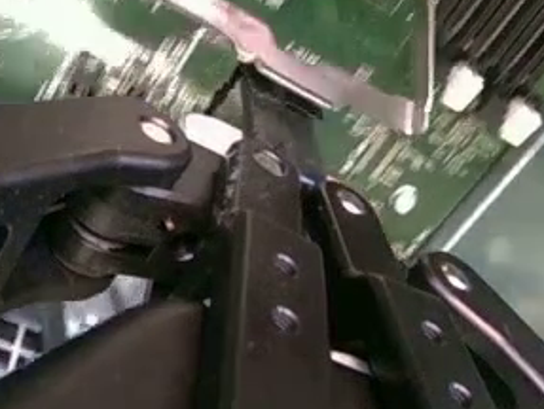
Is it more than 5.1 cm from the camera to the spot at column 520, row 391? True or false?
true
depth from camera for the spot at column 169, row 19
19.5 cm
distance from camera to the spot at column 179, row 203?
11.4 cm
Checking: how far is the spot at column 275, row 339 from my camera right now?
7.9 cm
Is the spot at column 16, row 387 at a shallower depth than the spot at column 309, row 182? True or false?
true
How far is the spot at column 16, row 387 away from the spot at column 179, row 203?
5.1 cm
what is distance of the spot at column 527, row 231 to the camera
21.0 cm
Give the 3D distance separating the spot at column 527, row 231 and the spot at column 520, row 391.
11.0 cm
